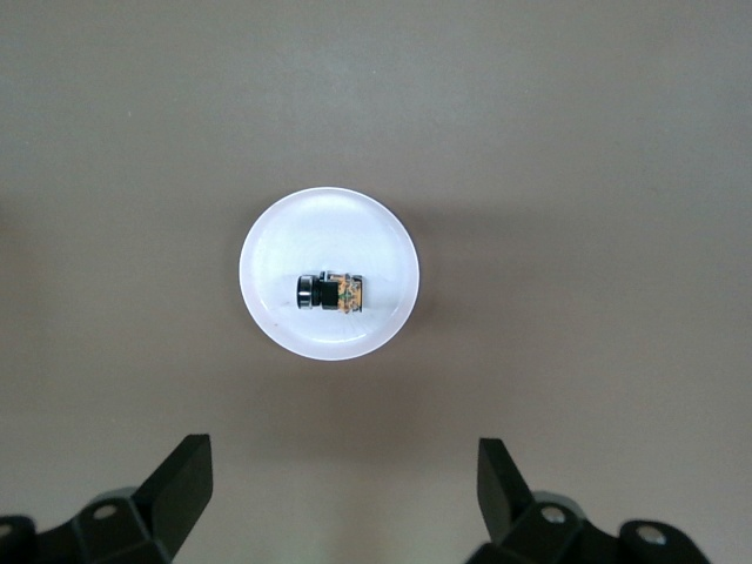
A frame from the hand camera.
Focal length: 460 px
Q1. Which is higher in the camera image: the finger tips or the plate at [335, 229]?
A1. the plate at [335, 229]

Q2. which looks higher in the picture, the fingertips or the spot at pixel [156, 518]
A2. the fingertips

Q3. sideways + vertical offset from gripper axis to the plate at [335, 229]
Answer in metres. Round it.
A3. 0.03m to the left and 0.08m up

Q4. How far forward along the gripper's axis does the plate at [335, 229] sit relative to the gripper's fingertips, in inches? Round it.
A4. roughly 13in

